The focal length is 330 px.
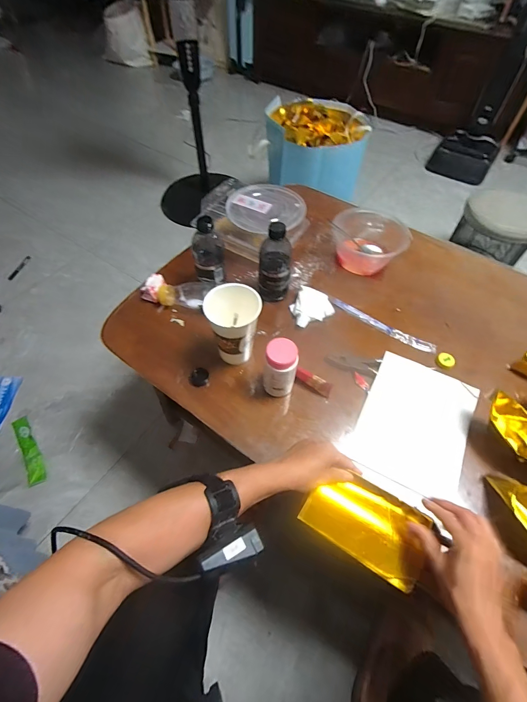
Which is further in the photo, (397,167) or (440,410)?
(397,167)

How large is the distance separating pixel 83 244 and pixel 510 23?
2130 millimetres

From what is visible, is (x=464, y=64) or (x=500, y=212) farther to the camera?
(x=464, y=64)

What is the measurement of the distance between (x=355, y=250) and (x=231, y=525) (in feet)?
1.98

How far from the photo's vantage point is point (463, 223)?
1239mm

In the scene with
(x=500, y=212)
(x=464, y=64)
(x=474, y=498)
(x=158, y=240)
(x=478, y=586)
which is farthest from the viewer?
(x=464, y=64)

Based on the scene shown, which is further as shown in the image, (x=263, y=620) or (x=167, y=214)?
(x=167, y=214)

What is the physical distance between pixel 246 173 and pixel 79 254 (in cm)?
114.0

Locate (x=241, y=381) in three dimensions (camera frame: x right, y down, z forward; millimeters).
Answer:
(-39, 53, 580)

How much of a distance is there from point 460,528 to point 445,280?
53.0cm

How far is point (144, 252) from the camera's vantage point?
1460mm

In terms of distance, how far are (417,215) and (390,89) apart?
3.291 ft

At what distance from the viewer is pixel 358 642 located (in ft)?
2.46

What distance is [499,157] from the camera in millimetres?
1854

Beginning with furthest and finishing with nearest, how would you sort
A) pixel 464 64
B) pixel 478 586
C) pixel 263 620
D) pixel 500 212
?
pixel 464 64 → pixel 500 212 → pixel 263 620 → pixel 478 586

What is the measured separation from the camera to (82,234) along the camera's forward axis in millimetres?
1446

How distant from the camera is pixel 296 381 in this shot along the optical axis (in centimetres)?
58.6

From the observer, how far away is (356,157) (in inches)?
49.23

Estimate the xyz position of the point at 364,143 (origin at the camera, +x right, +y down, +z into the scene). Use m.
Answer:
(0.373, -0.765, 1.225)

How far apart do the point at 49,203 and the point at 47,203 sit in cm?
1.2

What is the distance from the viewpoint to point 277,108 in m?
1.27

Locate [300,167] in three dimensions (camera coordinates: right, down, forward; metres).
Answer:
(0.138, -0.684, 1.238)

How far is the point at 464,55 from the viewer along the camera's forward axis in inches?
65.52
